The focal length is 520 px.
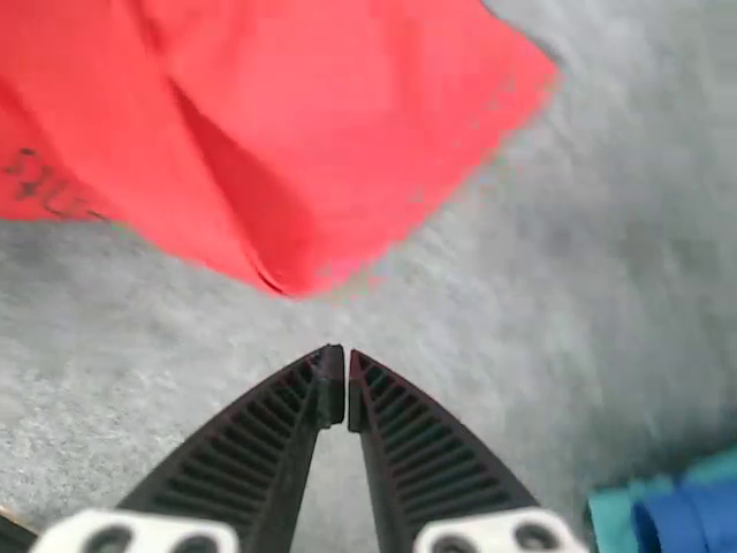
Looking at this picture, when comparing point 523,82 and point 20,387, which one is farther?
point 20,387

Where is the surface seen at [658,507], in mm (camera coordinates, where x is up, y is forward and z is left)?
(-94, 211, -113)

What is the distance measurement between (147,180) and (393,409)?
0.492 ft

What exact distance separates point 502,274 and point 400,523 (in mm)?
157

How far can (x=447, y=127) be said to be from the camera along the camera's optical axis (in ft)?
0.67

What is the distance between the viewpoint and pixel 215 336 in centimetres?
22.9

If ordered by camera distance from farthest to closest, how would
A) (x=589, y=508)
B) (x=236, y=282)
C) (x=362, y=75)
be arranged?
(x=589, y=508) > (x=236, y=282) > (x=362, y=75)

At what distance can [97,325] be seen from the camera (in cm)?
22.6

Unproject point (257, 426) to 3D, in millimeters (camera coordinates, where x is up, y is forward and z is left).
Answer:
(-29, 99, 23)

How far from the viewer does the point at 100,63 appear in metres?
0.19

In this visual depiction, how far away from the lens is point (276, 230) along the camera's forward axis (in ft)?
0.70

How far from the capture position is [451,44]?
195mm

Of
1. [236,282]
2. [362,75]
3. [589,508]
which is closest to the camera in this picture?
[362,75]

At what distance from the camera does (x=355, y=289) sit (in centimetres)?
22.4

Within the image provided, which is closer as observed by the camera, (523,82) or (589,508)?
(523,82)

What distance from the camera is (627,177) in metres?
0.21

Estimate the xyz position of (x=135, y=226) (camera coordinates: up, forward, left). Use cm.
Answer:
(2.1, 21.2, 10.0)

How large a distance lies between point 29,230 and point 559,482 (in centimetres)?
26.5

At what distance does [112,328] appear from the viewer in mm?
227

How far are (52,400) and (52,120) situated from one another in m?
0.12

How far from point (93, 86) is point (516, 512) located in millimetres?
204

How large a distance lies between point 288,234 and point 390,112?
0.06 metres

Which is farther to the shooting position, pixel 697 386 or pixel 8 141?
pixel 697 386
